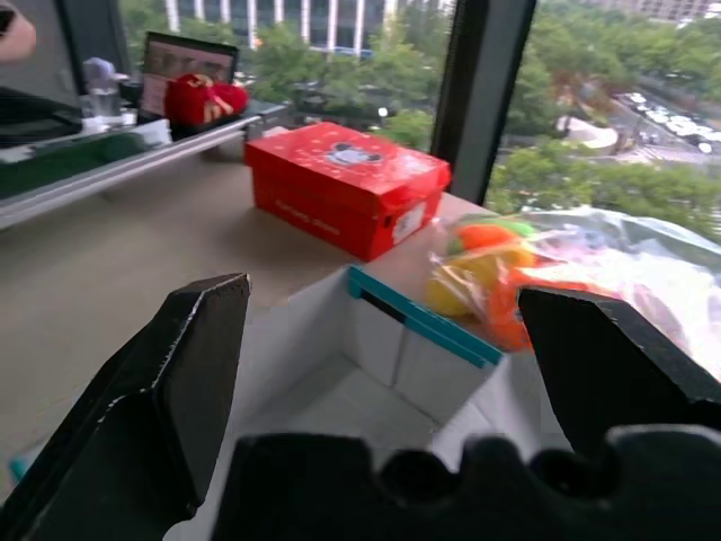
Tell me how long the red-orange box located at 344,186 is, end to end. Give it in cm.
Answer: 25.2
Tell me the distance between the camera and the open shoebox located at 372,373. Give it in cm.
Answer: 33.8
